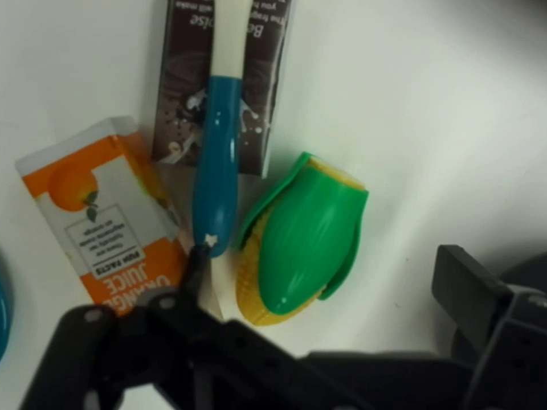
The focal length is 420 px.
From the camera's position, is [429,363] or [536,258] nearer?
[429,363]

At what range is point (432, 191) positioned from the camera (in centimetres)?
19.9

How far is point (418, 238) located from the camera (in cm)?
20.4

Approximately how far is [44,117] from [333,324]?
0.17m

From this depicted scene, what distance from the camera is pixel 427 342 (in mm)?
216

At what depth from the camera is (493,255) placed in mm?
209

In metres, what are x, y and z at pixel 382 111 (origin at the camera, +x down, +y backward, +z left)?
(-0.041, -0.189, -0.048)

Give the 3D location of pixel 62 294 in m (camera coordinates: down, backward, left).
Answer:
(0.044, -0.197, 0.103)

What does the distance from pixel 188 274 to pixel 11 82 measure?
0.12 meters

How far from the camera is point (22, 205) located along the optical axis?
185 mm

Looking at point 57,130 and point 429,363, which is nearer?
point 429,363

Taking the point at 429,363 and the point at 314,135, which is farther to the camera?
the point at 314,135

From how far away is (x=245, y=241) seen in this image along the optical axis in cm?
16.6

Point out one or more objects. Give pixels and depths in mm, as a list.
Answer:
- brown packet (176,86): 156 mm
- corn (309,245): 145 mm
- utensil (219,165): 152 mm
- white counter (415,130): 192 mm
- juice carton (101,222): 140 mm

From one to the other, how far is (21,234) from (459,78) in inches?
8.25

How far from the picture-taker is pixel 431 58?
0.607 ft

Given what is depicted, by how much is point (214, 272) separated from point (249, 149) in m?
0.07

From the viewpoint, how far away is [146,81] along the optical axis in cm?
17.6
